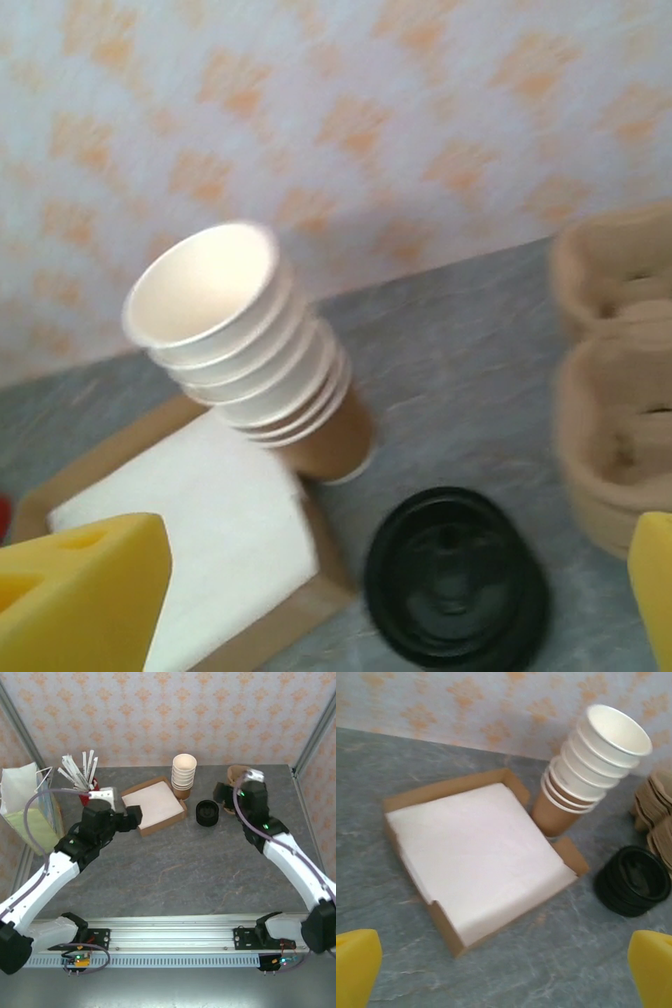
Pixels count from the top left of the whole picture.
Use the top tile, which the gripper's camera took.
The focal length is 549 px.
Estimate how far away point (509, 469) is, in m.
0.384
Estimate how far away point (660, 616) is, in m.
0.084
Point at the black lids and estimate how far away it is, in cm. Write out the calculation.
Location: (458, 578)
Edge pixels: (362, 578), (545, 578)
Apparent size = 545 - 362 = 183 px
Real size: about 9.8 cm
Distance from the camera = focal length * real size / apparent size = 549 * 9.8 / 183 = 29.4 cm
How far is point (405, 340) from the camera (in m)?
0.493
